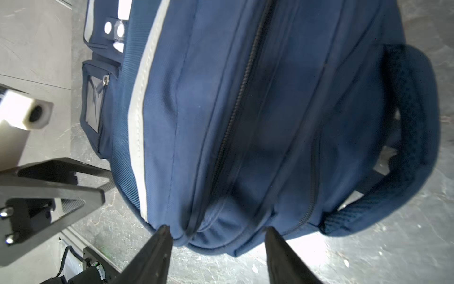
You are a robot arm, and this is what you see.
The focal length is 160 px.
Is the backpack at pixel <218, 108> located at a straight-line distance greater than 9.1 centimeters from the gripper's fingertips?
No

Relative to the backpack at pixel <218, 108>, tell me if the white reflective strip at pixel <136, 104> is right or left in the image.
Left

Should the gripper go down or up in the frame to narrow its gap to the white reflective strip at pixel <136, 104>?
Up

